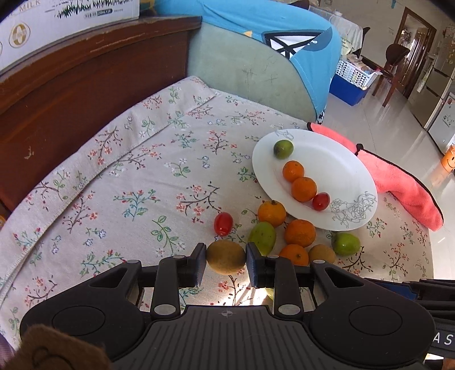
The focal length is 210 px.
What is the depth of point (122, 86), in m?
0.268
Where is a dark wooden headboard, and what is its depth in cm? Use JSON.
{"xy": [71, 85], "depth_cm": 17.9}
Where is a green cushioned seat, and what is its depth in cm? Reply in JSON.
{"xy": [242, 65], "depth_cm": 39.1}
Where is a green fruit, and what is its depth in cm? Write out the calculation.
Position in the image: (283, 148)
Opposite edges: (283, 139), (283, 159)
Apparent size = 159 − 139 = 20 px
True size ≈ 2.9 cm
Depth = focal length × true size / apparent size = 210 × 2.9 / 20 = 30.4 cm
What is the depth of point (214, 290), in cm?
18.7
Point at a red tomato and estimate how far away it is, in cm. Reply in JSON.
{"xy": [320, 201], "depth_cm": 24.8}
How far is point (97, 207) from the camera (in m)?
0.223
